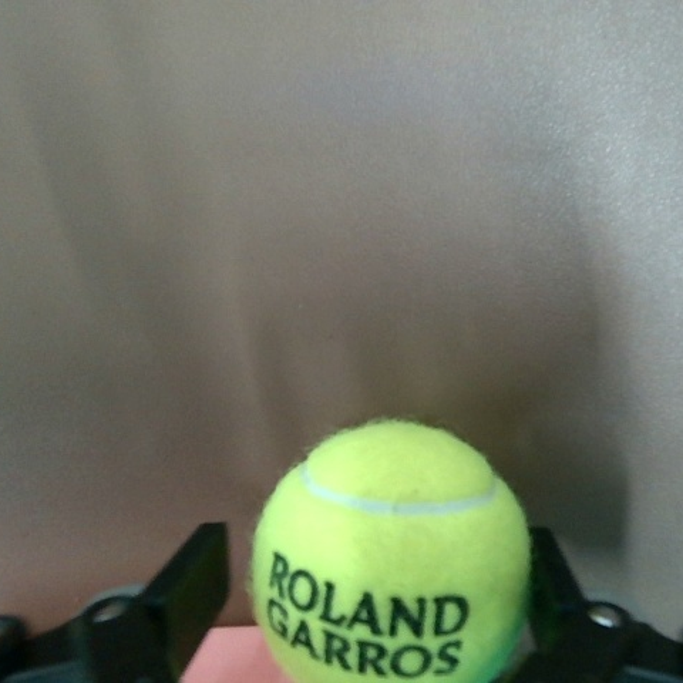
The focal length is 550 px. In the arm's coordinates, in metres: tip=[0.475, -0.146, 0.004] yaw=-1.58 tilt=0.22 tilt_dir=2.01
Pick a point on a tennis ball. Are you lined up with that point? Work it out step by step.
Tennis ball: at (392, 555)
Where the gripper would land: (384, 533)
Gap right in the picture ≈ 0.015 m
Gap up in the picture ≈ 0.028 m (measured in the arm's xy plane; from this camera angle, the point appears below the landing spot)
Picture right, in the arm's axes = (cos(yaw), sin(yaw)) = (cos(-1.58), sin(-1.58)) = (-0.009, -1.000)
Picture up, in the arm's axes = (-sin(yaw), cos(yaw)) = (1.000, -0.009)
Move = gap right × picture right + gap up × picture up = 0.015 × (-0.009, -1.000) + 0.028 × (1.000, -0.009) = (0.028, -0.015) m
Target = tip + move = (0.475, -0.146) + (0.028, -0.015) = (0.503, -0.161) m
Length of the move = √(0.028² + (-0.015)²) = 0.032 m
Lined up (within 0.02 m)? 0.032 ≥ 0.02, so no
